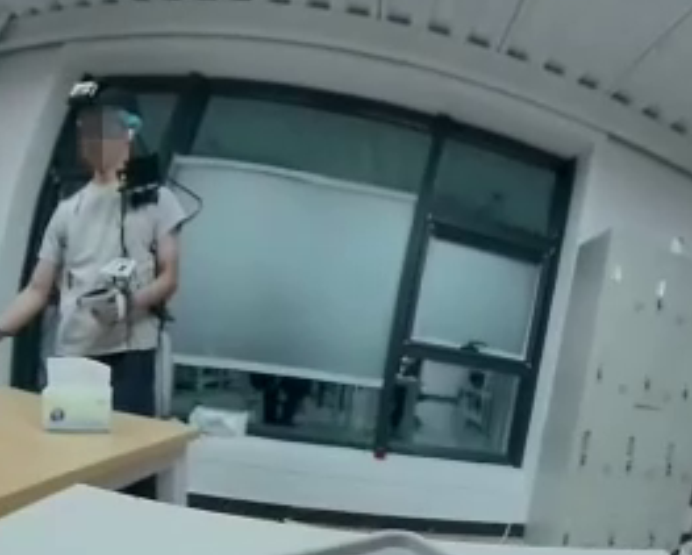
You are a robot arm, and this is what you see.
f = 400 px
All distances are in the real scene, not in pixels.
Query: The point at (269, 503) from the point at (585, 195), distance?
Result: 8.8 ft
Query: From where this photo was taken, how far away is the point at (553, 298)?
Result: 7.9 ft
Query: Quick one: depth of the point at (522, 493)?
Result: 6.5 ft
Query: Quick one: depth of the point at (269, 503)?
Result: 7.0 ft
